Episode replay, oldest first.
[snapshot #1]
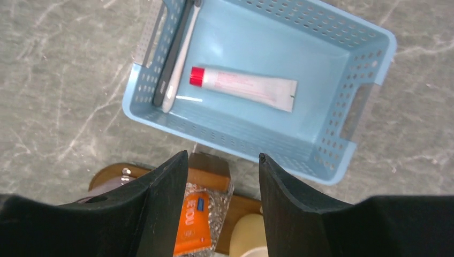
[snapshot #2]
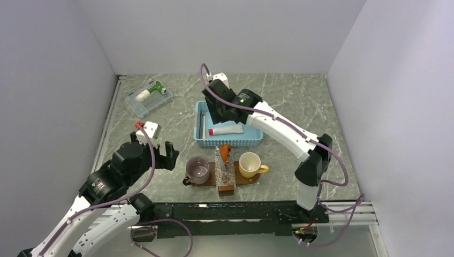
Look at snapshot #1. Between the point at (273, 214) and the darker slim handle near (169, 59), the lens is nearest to the point at (273, 214).
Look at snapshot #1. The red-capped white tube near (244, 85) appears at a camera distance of thirteen inches.
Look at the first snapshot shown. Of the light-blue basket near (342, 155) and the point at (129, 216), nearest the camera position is the point at (129, 216).
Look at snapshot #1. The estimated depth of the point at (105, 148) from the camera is fourteen inches.
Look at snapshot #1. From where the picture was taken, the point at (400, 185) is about sixteen inches away.
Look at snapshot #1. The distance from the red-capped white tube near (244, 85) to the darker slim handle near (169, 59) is five inches.
